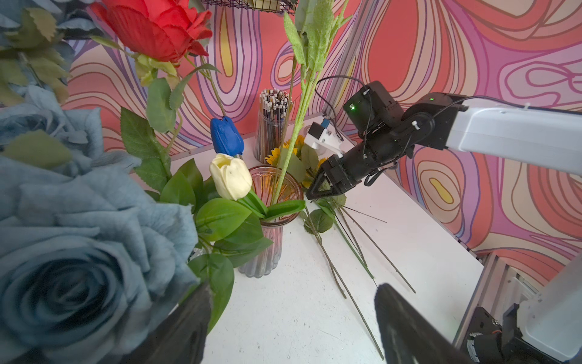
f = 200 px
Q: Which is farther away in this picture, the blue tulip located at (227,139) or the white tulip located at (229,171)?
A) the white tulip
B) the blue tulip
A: B)
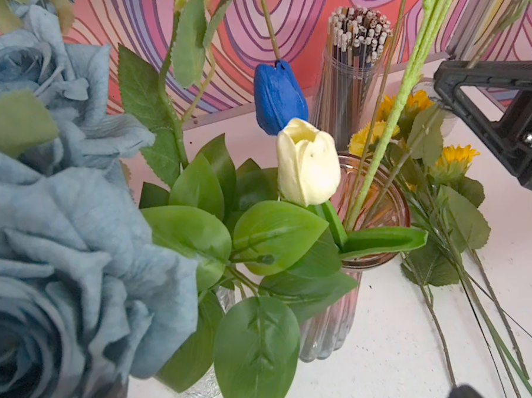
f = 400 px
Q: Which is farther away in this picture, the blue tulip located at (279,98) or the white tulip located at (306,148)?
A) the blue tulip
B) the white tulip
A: A)
